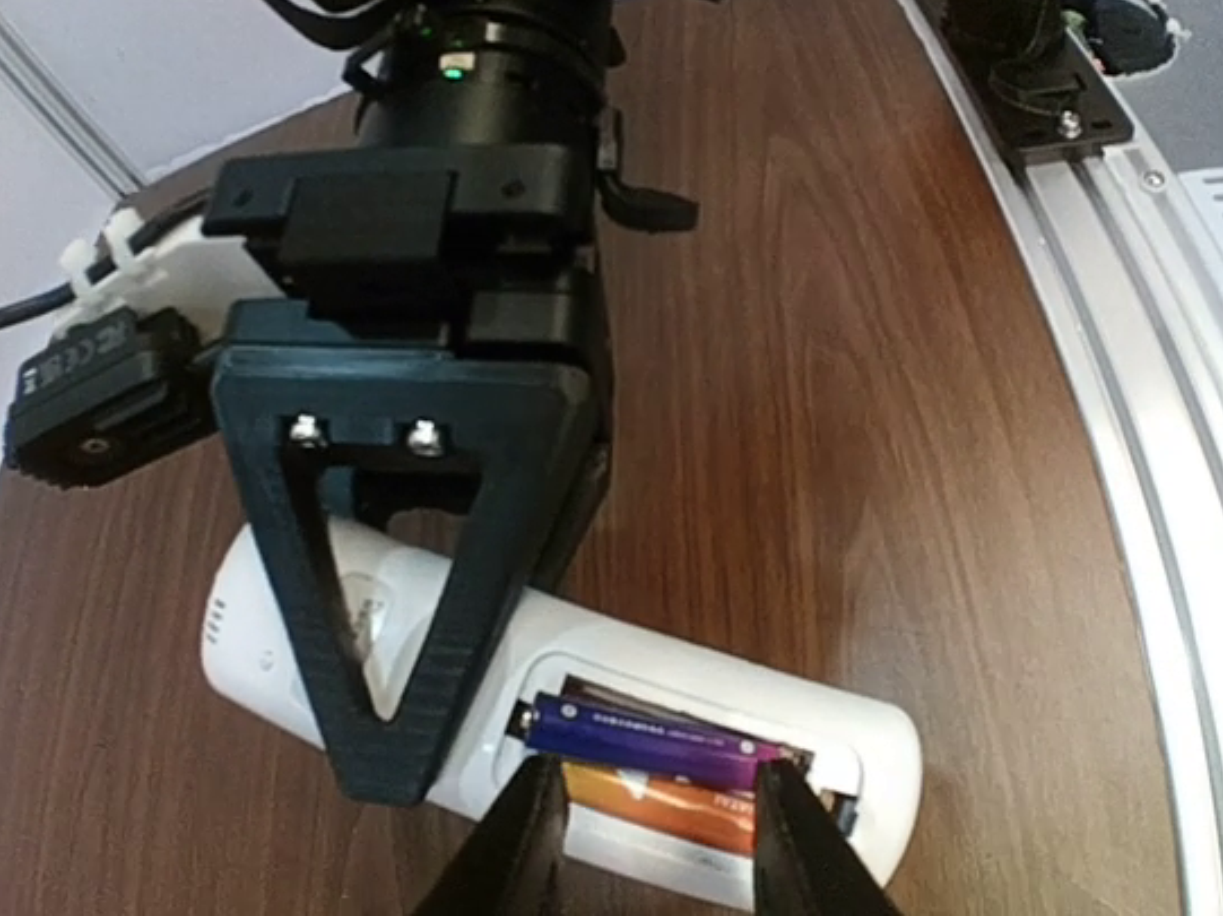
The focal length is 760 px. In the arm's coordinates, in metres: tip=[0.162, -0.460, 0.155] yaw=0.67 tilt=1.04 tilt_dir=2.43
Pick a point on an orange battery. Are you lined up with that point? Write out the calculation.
Orange battery: pixel (690, 810)
Spot straight below the gripper: (707, 802)
Offset right in the image ≈ -0.003 m
Offset up in the image ≈ -0.001 m
Image right, in the arm's axes = (cos(yaw), sin(yaw)) = (cos(0.67), sin(0.67)) = (0.784, 0.621)
Image up, in the arm's axes = (-sin(yaw), cos(yaw)) = (-0.621, 0.784)
Move = offset right × image right + offset up × image up = -0.003 × (0.784, 0.621) + (-0.001) × (-0.621, 0.784) = (-0.002, -0.003) m
New position = tip + move = (0.162, -0.460) + (-0.002, -0.003) = (0.160, -0.463) m
Length of the move = √((-0.002)² + (-0.003)²) = 0.004 m
Lined up (within 0.02 m)? 0.004 < 0.02, so yes
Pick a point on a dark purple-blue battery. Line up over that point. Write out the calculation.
Dark purple-blue battery: pixel (665, 745)
Spot straight below the gripper: (707, 802)
Offset right in the image ≈ -0.006 m
Offset up in the image ≈ 0.010 m
Image right, in the arm's axes = (cos(yaw), sin(yaw)) = (cos(0.67), sin(0.67)) = (0.784, 0.621)
Image up, in the arm's axes = (-sin(yaw), cos(yaw)) = (-0.621, 0.784)
Move = offset right × image right + offset up × image up = -0.006 × (0.784, 0.621) + 0.010 × (-0.621, 0.784) = (-0.011, 0.004) m
New position = tip + move = (0.162, -0.460) + (-0.011, 0.004) = (0.151, -0.456) m
Length of the move = √((-0.011)² + 0.004²) = 0.012 m
Lined up before the move (within 0.02 m)? 0.012 < 0.02, so yes
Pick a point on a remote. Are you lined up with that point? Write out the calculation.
Remote: pixel (866, 740)
Spot straight below the gripper: (707, 802)
Offset right in the image ≈ 0.026 m
Offset up in the image ≈ 0.010 m
Image right, in the arm's axes = (cos(yaw), sin(yaw)) = (cos(0.67), sin(0.67)) = (0.784, 0.621)
Image up, in the arm's axes = (-sin(yaw), cos(yaw)) = (-0.621, 0.784)
Move = offset right × image right + offset up × image up = 0.026 × (0.784, 0.621) + 0.010 × (-0.621, 0.784) = (0.014, 0.024) m
New position = tip + move = (0.162, -0.460) + (0.014, 0.024) = (0.176, -0.436) m
Length of the move = √(0.014² + 0.024²) = 0.028 m
Lined up (within 0.02 m)? 0.028 ≥ 0.02, so no
